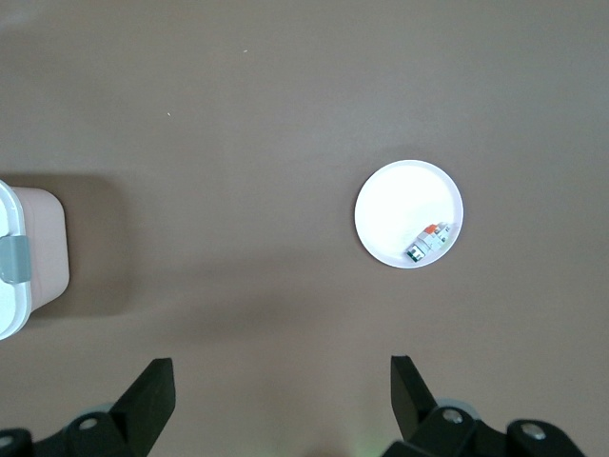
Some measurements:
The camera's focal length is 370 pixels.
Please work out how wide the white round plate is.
Roughly 18.6 centimeters
